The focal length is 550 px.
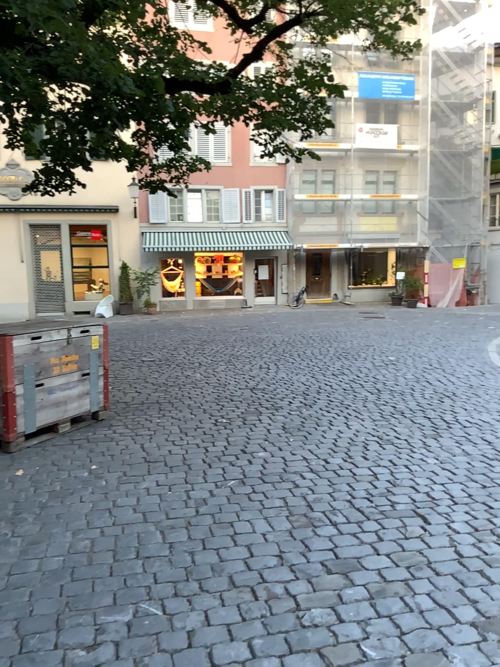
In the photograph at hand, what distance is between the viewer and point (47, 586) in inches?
99.3

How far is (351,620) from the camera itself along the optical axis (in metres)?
2.26

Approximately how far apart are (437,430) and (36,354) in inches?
140

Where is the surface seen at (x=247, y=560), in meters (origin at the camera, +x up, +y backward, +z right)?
(-1.16, -2.73, -0.01)

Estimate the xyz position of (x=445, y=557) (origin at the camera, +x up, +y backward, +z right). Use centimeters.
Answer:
(-115, -275, 98)

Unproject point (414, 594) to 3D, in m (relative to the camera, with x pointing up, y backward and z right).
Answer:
(-1.18, -2.44, 0.73)

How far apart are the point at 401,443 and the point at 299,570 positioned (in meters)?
2.22

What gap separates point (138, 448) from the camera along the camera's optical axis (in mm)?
4484

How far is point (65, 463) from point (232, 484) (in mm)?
1310

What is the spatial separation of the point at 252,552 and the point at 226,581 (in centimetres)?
29

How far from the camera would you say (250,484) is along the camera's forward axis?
12.2 feet

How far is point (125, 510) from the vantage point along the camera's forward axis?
3.30 meters

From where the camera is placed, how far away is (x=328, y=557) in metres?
2.75

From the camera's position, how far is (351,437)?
187 inches

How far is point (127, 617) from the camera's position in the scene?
7.50 feet

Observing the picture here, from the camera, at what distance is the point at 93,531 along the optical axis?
3.04 meters
